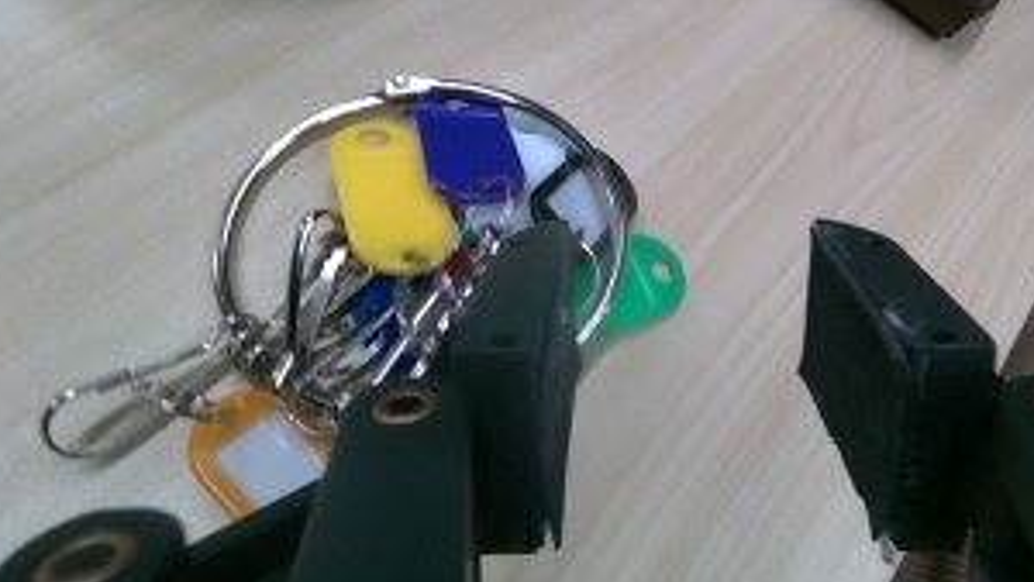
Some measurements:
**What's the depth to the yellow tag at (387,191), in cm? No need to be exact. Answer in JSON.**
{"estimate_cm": 16}

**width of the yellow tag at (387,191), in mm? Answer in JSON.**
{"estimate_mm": 19}

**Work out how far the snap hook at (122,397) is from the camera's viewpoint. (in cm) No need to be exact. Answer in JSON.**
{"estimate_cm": 14}

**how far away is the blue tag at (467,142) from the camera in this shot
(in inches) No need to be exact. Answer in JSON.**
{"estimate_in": 7}

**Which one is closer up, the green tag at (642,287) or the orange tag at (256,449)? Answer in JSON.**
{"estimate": "orange tag"}

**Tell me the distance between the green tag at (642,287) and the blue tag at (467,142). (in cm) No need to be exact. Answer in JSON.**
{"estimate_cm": 5}

